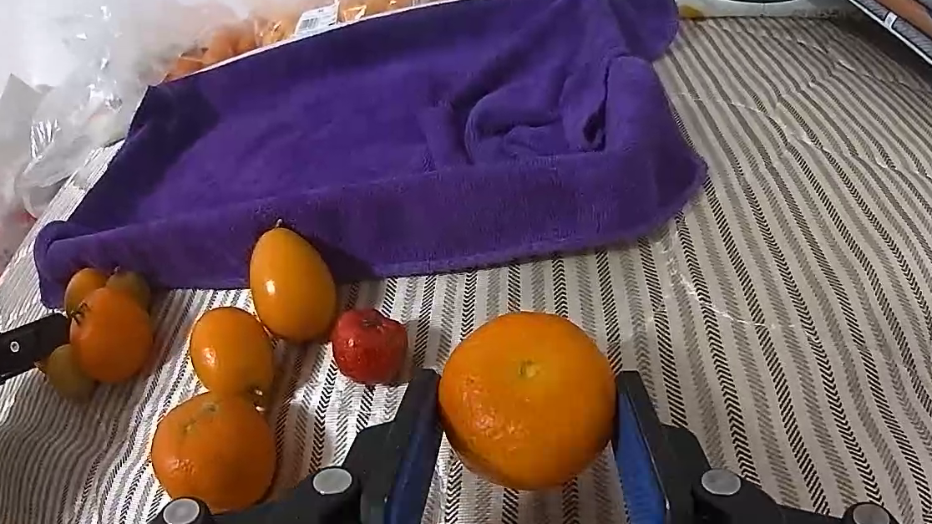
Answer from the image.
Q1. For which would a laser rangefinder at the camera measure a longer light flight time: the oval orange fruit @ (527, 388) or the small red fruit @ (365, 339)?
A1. The small red fruit.

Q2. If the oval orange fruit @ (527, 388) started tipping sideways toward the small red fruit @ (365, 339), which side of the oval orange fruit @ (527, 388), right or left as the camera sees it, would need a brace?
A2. Left.

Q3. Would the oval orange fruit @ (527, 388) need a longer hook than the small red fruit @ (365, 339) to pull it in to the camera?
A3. No.

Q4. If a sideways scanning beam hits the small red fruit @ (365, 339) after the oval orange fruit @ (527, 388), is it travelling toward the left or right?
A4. Left.

